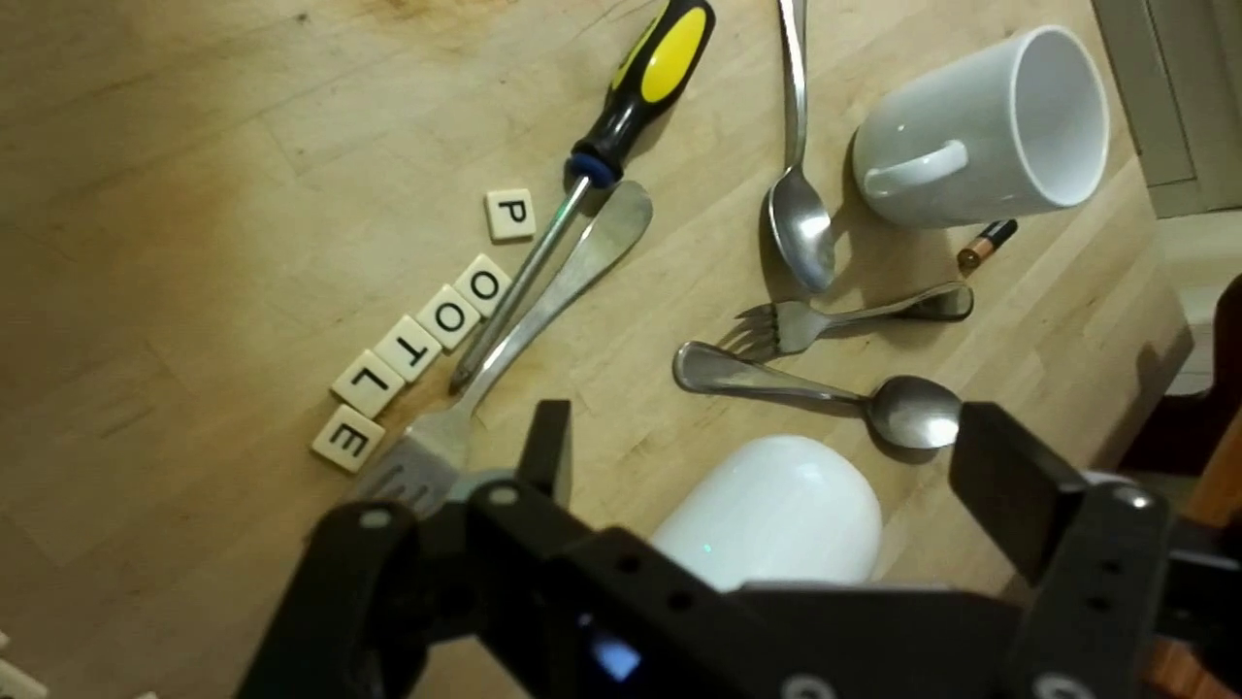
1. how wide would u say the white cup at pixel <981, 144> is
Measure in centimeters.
Approximately 7.8cm
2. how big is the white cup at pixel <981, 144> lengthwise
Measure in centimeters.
Approximately 12.5cm
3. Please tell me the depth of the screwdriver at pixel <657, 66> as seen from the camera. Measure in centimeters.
Approximately 29.5cm
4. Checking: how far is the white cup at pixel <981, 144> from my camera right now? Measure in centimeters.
Approximately 31.2cm
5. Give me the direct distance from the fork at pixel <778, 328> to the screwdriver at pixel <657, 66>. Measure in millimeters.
Approximately 138mm
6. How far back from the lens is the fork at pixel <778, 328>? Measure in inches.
Approximately 14.0in
